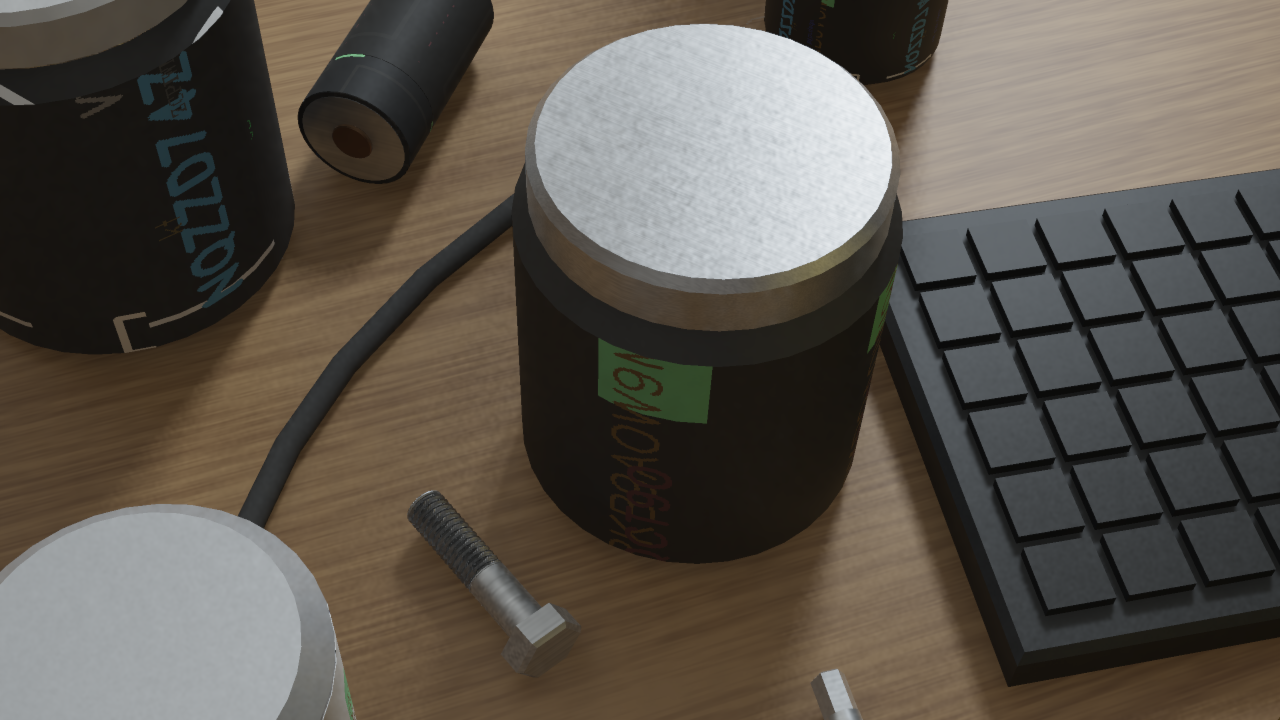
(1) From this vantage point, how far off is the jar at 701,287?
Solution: 0.310 m.
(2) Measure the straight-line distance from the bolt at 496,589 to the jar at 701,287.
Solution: 0.097 m.
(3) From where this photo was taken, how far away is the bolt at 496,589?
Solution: 0.368 m.
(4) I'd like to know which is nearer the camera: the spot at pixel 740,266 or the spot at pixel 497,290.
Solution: The spot at pixel 740,266.
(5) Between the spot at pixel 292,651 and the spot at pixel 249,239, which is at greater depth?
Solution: The spot at pixel 249,239.
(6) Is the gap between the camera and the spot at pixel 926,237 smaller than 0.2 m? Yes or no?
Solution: No.
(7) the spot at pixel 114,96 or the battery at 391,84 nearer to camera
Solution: The spot at pixel 114,96.
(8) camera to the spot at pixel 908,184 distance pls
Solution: 0.465 m.
